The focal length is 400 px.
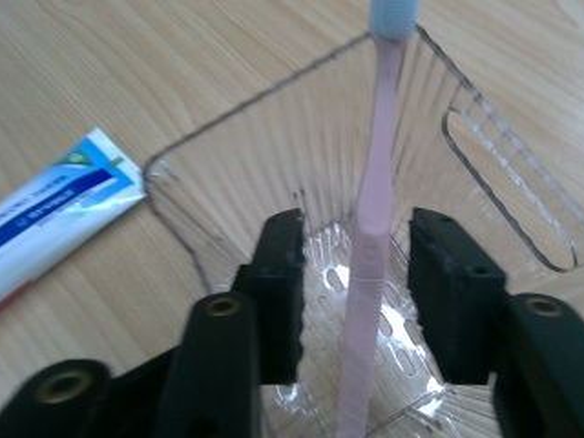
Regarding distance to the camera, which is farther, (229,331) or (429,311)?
(429,311)

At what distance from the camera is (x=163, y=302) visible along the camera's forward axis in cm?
21.0

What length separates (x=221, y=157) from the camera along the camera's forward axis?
0.125 m

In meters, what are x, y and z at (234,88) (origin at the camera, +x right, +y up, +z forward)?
(-0.036, 0.083, 0.257)

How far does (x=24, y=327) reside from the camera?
21.5 cm

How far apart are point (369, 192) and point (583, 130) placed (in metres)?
0.190

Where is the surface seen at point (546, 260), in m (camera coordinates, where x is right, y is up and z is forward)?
(0.133, -0.021, 0.197)

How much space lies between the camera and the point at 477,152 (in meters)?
0.221

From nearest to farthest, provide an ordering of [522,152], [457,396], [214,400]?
1. [214,400]
2. [457,396]
3. [522,152]

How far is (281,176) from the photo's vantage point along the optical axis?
14.9 centimetres

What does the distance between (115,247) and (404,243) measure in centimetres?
15.6

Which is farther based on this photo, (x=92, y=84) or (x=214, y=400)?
(x=92, y=84)

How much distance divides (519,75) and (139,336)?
26.5 centimetres

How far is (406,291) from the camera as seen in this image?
0.638 ft

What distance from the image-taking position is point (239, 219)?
6.22 inches

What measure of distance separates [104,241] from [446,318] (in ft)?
0.661

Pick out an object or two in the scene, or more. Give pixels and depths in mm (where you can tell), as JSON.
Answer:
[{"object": "pink toothbrush", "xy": [373, 192], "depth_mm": 107}, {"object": "clear plastic holder", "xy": [521, 183]}]

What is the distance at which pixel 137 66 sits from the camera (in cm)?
27.4
